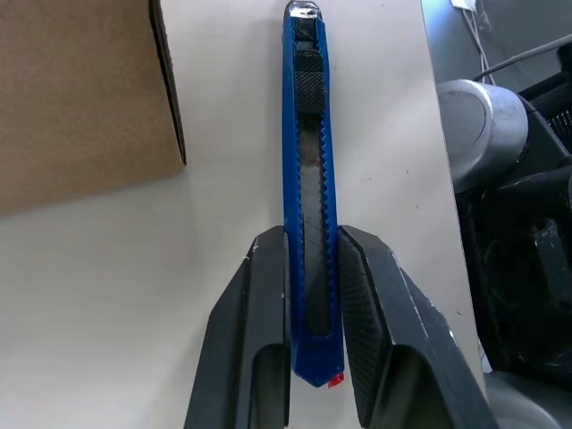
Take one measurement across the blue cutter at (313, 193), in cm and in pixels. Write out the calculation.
True span: about 1.5 cm
Edge pixels: (283, 195), (334, 192)
Span in the image = sqrt((334 - 283)^2 + (195 - 192)^2) = 51 px
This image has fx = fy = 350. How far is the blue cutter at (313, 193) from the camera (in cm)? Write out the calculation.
Depth = focal length * true span / span in the image = 350 * 1.5 / 51 = 10.3 cm
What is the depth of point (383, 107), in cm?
12.7
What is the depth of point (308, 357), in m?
0.087
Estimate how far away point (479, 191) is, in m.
0.299
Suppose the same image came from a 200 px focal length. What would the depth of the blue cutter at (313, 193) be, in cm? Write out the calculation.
Depth = focal length * true span / span in the image = 200 * 1.5 / 51 = 5.9 cm
